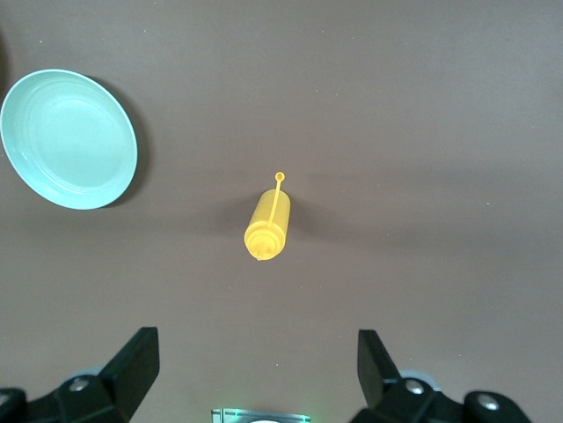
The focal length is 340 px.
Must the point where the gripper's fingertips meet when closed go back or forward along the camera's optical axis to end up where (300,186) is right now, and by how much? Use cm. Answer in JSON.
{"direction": "forward", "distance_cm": 34.8}

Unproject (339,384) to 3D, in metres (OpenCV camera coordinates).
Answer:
(0.104, 0.322, 0.635)

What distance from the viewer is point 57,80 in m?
0.467

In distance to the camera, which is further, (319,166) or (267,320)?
(267,320)

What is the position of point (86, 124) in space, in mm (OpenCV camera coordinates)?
(-288, -129, 494)

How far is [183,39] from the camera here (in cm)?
45.5

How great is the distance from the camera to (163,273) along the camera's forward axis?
578 millimetres

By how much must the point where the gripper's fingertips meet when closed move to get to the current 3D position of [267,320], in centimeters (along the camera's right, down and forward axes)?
(-1.7, 12.9, 43.3)

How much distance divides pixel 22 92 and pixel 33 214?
195 millimetres

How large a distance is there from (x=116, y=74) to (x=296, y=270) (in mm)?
394

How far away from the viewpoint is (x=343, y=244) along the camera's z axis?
53.8cm

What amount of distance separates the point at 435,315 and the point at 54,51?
0.708 metres

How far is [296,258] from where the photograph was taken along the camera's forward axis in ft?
1.813

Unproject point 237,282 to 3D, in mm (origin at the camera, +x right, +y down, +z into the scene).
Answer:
(-78, 117, 574)

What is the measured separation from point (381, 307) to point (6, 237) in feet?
2.120

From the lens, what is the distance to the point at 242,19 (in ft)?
1.453

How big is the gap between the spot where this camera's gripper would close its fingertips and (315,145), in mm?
367

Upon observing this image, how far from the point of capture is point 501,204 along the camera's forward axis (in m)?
0.504

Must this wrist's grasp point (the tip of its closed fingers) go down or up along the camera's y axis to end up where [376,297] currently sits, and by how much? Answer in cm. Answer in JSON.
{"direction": "down", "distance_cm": 8.1}

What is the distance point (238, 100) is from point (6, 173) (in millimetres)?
391

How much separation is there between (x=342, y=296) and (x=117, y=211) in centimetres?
39.4

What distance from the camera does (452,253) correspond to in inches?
21.00

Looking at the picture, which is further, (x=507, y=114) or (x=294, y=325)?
(x=294, y=325)

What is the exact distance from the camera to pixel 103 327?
2.042ft

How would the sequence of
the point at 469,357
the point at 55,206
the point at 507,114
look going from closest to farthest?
1. the point at 507,114
2. the point at 55,206
3. the point at 469,357

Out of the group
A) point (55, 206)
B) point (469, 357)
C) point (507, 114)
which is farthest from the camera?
point (469, 357)

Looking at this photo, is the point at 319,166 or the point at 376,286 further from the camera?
the point at 376,286
